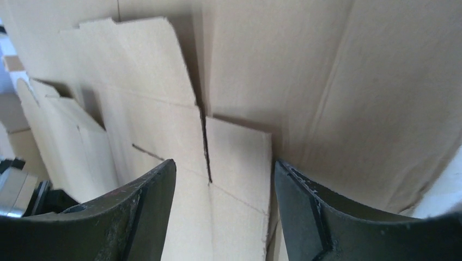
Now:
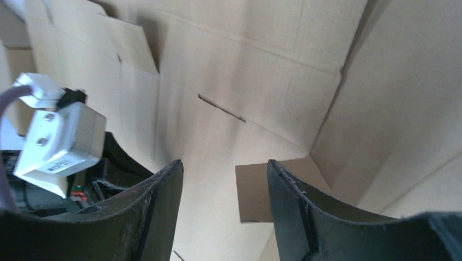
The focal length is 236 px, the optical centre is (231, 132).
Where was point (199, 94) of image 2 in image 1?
[133, 143]
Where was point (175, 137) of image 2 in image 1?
hidden
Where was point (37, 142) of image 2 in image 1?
moved
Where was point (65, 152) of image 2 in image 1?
moved
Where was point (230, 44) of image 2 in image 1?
[134, 99]
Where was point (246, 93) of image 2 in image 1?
[154, 137]
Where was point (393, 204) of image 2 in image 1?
hidden
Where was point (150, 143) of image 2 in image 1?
hidden
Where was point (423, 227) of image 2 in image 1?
on the gripper
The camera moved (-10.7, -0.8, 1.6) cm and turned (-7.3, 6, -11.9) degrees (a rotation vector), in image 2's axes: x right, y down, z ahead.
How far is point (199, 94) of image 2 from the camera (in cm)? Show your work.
In image 1: (133, 143)
Lens distortion: small
Without the rotation = (133, 143) rotated by (7.3, -6, 11.9) degrees = (105, 88)
Parallax in x = 105 − 199 = -94 px
Pixels from centre = 105 − 231 = -126 px
Depth = (focal length × move right − pixels from centre × move ahead) / parallax = (236 × (-10.7) − (-126) × 1.6) / (-94) = (-2525.2 − (-201.6)) / (-94) = -2323.6 / (-94) = 24.7 cm
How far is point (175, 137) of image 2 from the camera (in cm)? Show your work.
In image 1: hidden, so can't triangulate
Depth ≈ 28.7 cm
